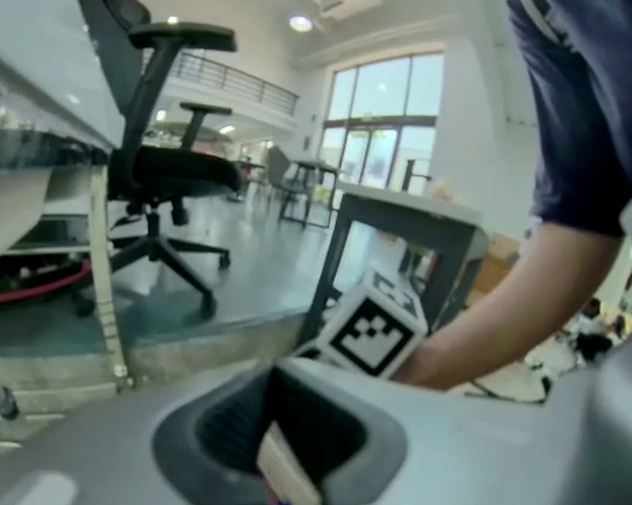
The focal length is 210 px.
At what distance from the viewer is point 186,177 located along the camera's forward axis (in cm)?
41.5

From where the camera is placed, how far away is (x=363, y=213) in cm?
60.8

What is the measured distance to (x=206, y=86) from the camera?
407.7cm

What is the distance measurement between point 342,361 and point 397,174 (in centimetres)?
508.3

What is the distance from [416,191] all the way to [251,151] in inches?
183.68

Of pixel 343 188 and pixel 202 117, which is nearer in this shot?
pixel 343 188

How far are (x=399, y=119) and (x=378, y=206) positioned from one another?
5079 millimetres

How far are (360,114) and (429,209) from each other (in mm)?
5720

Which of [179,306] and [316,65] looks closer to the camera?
[179,306]

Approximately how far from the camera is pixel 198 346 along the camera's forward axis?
19.43 inches

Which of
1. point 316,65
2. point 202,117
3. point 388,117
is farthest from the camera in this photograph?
point 316,65

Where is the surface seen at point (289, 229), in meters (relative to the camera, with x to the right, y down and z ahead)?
(-0.263, -0.240, 2.169)

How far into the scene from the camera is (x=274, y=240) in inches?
63.46

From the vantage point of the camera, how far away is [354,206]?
623 mm

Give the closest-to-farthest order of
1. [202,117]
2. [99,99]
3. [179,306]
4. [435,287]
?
1. [99,99]
2. [435,287]
3. [179,306]
4. [202,117]

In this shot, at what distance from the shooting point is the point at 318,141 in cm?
562.0

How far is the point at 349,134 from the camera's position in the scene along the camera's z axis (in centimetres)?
524.3

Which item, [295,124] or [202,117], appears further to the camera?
[295,124]

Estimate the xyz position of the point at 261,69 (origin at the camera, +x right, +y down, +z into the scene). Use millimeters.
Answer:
(-1270, -5157, 4808)

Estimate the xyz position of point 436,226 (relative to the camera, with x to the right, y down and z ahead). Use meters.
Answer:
(0.274, -0.059, 0.468)

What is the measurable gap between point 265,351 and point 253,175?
12.584ft

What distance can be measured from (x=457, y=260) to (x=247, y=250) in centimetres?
107.3

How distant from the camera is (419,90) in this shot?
3986 mm
